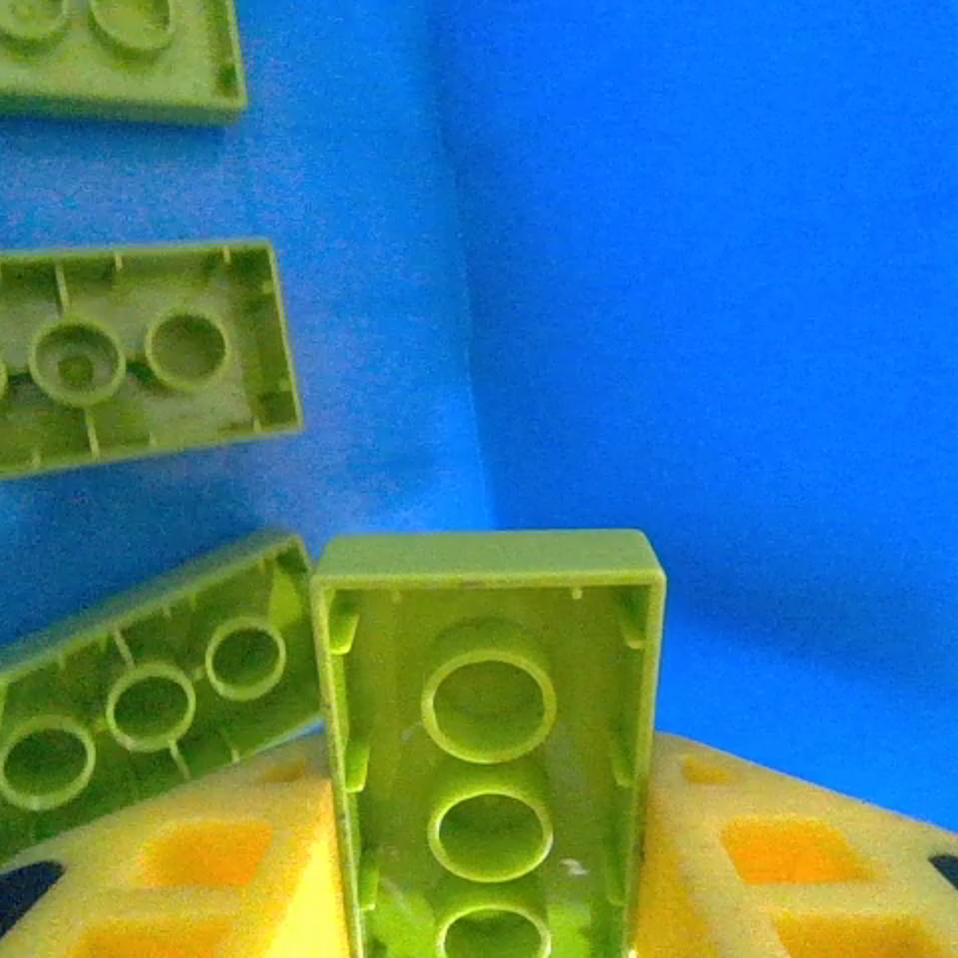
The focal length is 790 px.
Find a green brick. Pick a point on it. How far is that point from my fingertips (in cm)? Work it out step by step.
Where the fingertips would meet: pixel (490, 778), depth ≈ 9.3 cm
Green brick: pixel (487, 663), depth ≈ 7.8 cm
Forward = object depth - fingertip depth = 7.8 - 9.3 = -1.5 cm
Right of the fingertips ≈ 0.0 cm
Down from the fingertips ≈ -1.7 cm
Distance = √(forward² + right² + down²) = √((-1.5)² + 0.0² + (-1.7)²) = 2.3 cm
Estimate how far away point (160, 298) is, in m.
0.125
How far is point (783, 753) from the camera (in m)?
0.121
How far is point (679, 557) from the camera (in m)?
0.136
